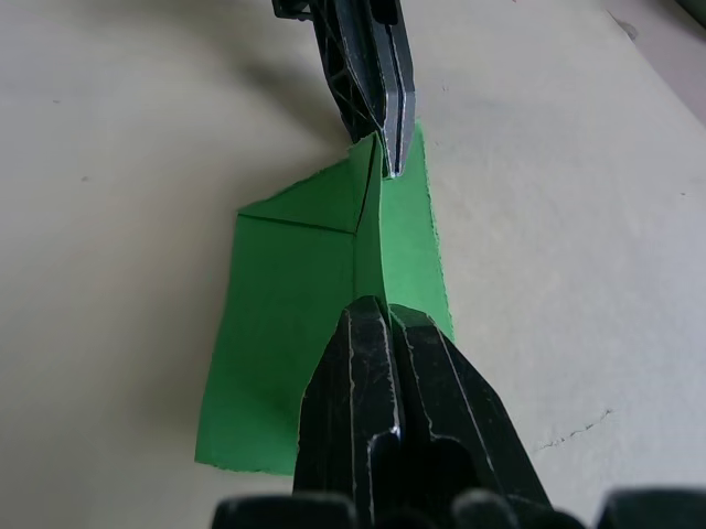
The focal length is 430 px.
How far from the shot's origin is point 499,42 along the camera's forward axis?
23.4cm

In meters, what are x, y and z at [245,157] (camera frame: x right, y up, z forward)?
(-0.037, 0.036, 0.148)

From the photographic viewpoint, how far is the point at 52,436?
3.64 inches

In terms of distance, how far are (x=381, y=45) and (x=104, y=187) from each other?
4.08 inches

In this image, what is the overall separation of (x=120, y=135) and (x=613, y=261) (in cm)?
18.9

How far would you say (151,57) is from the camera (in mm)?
159

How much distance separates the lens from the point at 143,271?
0.118m

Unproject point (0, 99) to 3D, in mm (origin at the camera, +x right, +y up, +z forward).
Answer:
(-108, 50, 131)

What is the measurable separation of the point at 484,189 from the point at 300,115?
7.9 cm

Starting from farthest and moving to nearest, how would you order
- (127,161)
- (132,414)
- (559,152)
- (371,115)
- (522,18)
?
(522,18) > (559,152) > (371,115) > (127,161) > (132,414)

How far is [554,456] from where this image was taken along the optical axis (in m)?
0.123

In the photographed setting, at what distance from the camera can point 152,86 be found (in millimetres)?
152

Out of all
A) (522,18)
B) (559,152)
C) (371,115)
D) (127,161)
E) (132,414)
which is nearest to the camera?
(132,414)

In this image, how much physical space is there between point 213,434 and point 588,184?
0.603ft

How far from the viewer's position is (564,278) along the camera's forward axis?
0.161 m

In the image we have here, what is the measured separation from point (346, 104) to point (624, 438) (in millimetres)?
147

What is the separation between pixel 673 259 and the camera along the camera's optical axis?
0.182 metres

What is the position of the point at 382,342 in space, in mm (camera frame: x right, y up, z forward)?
(5, -14, 74)

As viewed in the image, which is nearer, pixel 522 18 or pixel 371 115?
pixel 371 115

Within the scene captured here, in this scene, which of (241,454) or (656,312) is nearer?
(241,454)

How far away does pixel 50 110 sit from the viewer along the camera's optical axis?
134 millimetres

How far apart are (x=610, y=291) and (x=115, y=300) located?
17.0cm

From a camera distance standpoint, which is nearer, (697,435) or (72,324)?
(72,324)
